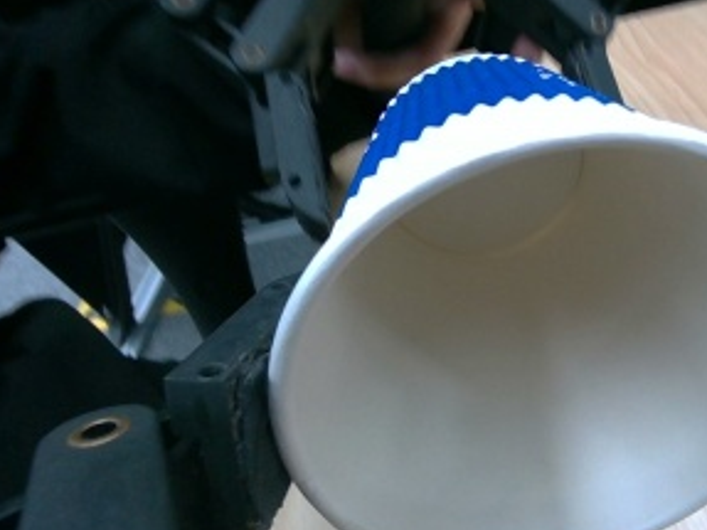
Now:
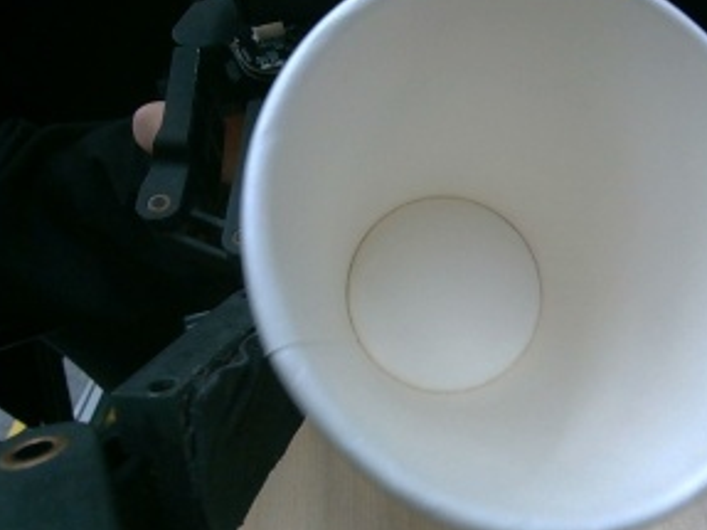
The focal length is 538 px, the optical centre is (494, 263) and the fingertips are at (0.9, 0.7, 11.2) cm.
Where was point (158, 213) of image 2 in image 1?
[251, 65]
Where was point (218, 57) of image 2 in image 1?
out of view
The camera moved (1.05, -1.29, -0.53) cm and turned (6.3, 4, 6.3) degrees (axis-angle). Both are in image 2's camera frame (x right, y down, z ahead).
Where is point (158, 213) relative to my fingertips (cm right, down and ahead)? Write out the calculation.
Same point in image 1: (251, 65)
Lens distortion: small
Corrected for the turn = (251, 65) rotated by (-6.3, -4, -6.3) degrees = (195, 154)
Parallax in y = 154 - 213 = -59 px
Pixels from centre = 154 - 263 = -109 px
Depth = (focal length * move down - pixels from centre * move ahead) / parallax = (538 * (-1.29) - (-109) * (-0.53)) / (-59) = (-694.02 - 57.77) / (-59) = -751.79 / (-59) = 12.7 cm
Right of the camera = (x - centre x) * depth / focal length = (158 - 494) * 12.7 / 538 = -7.9 cm
Down from the camera = (y - centre y) * depth / focal length = (213 - 263) * 12.7 / 538 = -1.2 cm
From the fingertips = (right, down, depth) - fingertips = (-7.9, -1.2, 12.7) - (0.9, 0.7, 11.2) = (-8.8, -1.9, 1.5) cm
Between the fingers? no
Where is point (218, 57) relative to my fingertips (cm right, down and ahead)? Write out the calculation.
Same point in image 1: out of view, so can't triangulate
Depth by eye: about 15.1 cm
Right of the camera = (x - centre x) * depth / focal length = (218 - 494) * 15.1 / 538 = -7.7 cm
Down from the camera = (y - centre y) * depth / focal length = (57 - 263) * 15.1 / 538 = -5.8 cm
From the fingertips = (right, down, depth) - fingertips = (-7.7, -5.8, 15.1) - (0.9, 0.7, 11.2) = (-8.6, -6.5, 3.9) cm
Between the fingers? no
